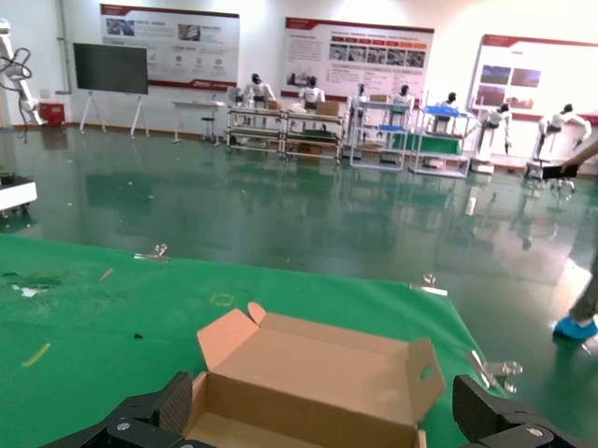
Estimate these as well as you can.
pixel <560, 92> distance from viewpoint - 507 centimetres
the box seen at <318, 374> or pixel <308, 42> in front - the box seen at <318, 374>
pixel <199, 109>/pixel <349, 393> farther from lens - pixel <199, 109>
distance camera to pixel <18, 429> - 38 centimetres
pixel <270, 43> distance from lens - 561 centimetres
distance from camera to pixel <259, 136> - 580 centimetres
dist the box seen at <318, 374> to pixel <18, 429> - 33 centimetres
